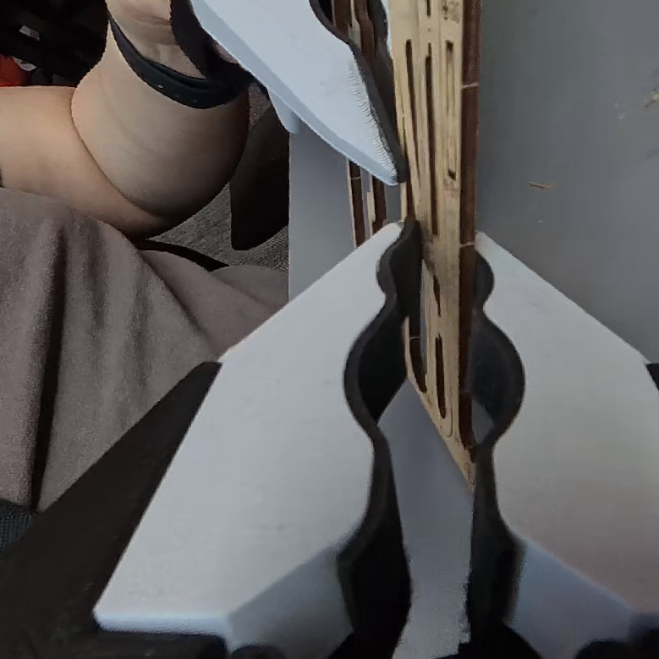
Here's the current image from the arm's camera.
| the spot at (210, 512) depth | 8 cm. |
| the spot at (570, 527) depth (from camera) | 7 cm. |
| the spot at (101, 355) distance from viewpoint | 32 cm. |
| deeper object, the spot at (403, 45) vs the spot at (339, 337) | The spot at (403, 45). |
